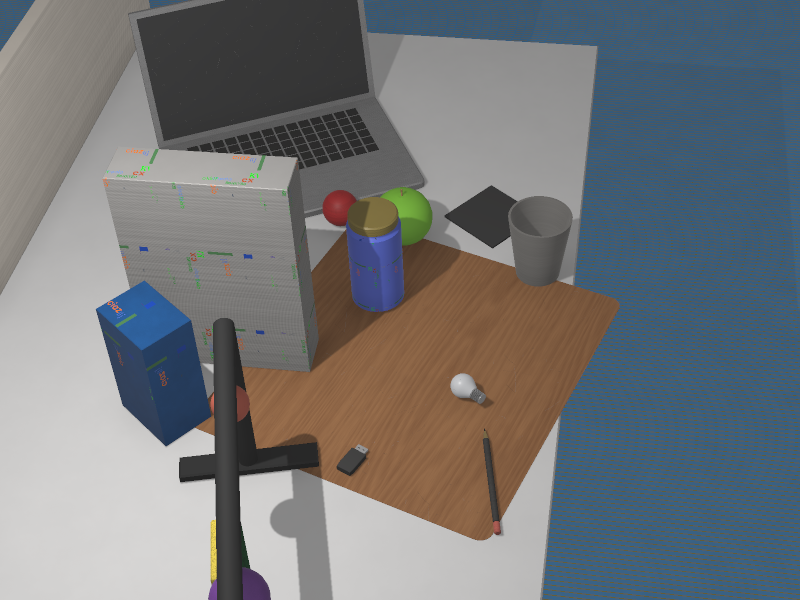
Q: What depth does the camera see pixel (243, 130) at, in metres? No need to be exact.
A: about 2.0 m
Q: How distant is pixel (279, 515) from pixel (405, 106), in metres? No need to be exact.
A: about 0.8 m
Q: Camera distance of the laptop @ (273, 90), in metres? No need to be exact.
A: about 1.9 m
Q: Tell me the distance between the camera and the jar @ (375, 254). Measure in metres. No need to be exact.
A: about 1.6 m
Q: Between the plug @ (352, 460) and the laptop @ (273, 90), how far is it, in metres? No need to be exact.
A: about 0.7 m
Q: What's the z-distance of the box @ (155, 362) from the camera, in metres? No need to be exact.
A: about 1.4 m
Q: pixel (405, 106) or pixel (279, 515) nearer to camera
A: pixel (279, 515)
